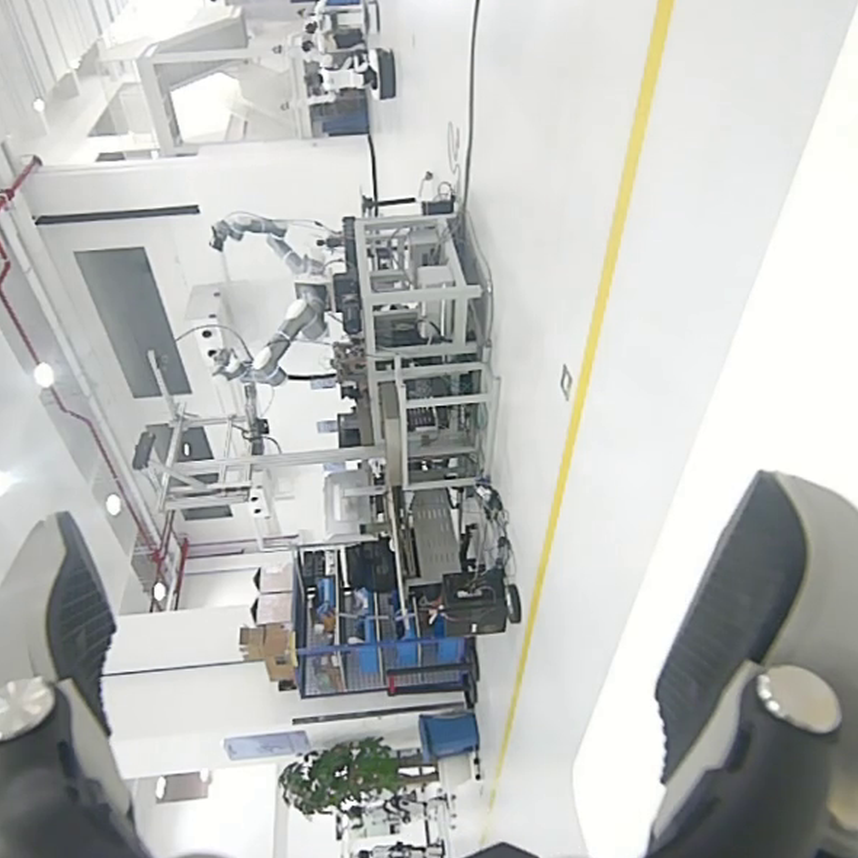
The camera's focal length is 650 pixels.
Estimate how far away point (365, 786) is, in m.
5.663
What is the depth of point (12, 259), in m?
5.838
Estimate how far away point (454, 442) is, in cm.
470.6
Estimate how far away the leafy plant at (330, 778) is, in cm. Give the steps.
True size ≈ 107.9 cm
Edge pixels: (282, 796), (396, 755)
Size in pixels = sqrt((396 - 282)^2 + (796 - 755)^2) = 121 px
Distance from the camera = focal length * true size / size in pixels = 650 * 107.9 / 121 = 579.6 cm
